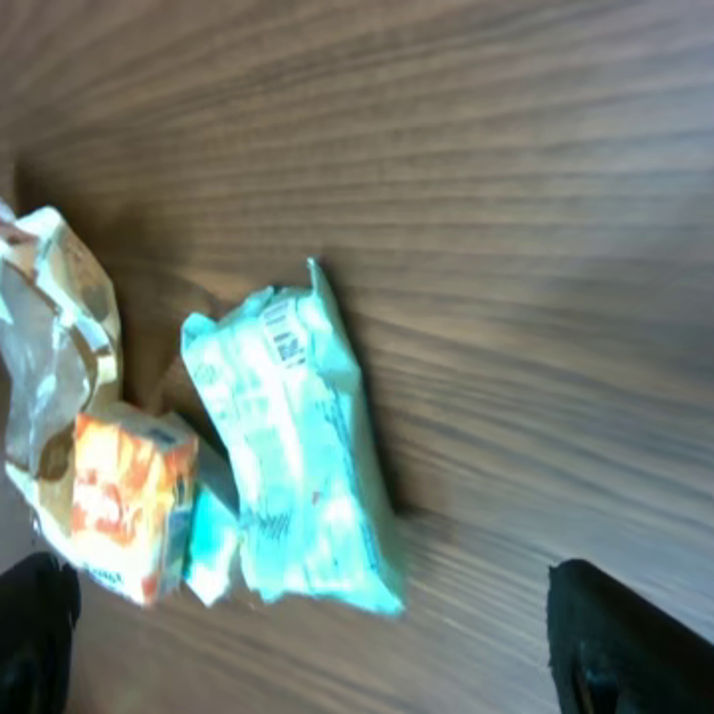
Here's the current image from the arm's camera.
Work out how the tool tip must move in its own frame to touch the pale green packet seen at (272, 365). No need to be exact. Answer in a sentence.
The gripper should go 2 cm left, 3 cm down and 14 cm forward.
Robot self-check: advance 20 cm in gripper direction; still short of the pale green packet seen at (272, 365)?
No.
